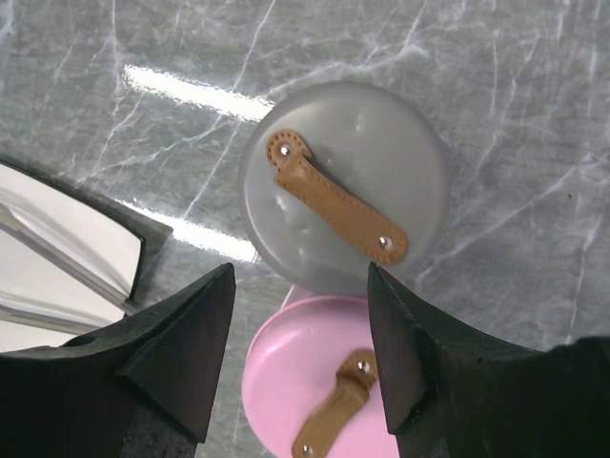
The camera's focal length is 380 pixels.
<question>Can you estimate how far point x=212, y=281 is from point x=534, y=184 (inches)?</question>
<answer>It comes to 11.7 inches.</answer>
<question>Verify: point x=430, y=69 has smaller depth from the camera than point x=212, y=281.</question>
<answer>no</answer>
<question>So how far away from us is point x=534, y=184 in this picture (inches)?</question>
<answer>Approximately 12.4 inches.</answer>
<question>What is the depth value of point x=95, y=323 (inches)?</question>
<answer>Close to 15.4 inches.</answer>
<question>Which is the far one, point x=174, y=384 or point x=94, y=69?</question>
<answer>Point x=94, y=69 is the more distant one.</answer>
